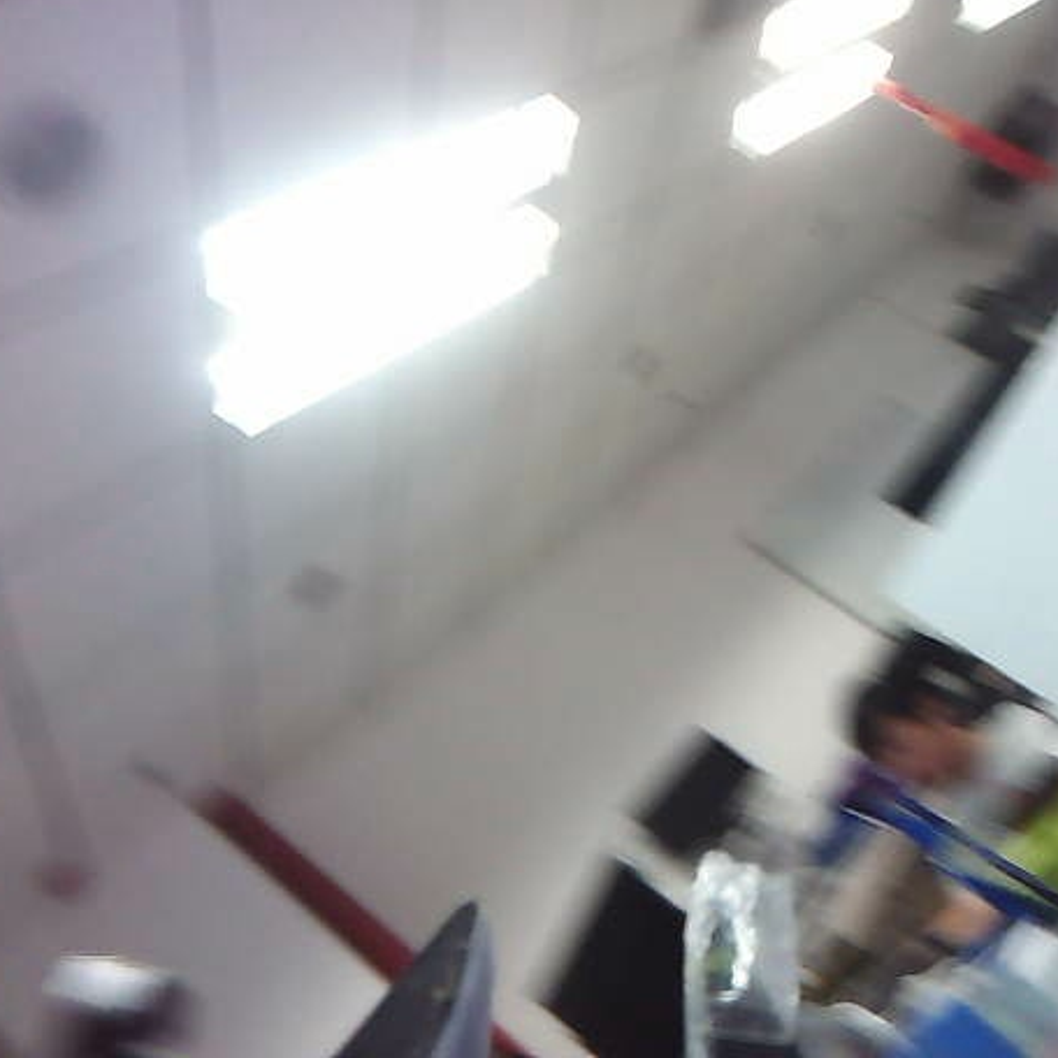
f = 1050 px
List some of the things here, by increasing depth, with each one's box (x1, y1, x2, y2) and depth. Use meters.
1. black monitor: [545, 863, 684, 1058], 1.720 m
2. fluorescent ceiling light: [200, 95, 578, 434], 2.509 m
3. black monitor: [631, 731, 754, 858], 3.945 m
4. fluorescent ceiling light: [731, 42, 893, 155], 3.960 m

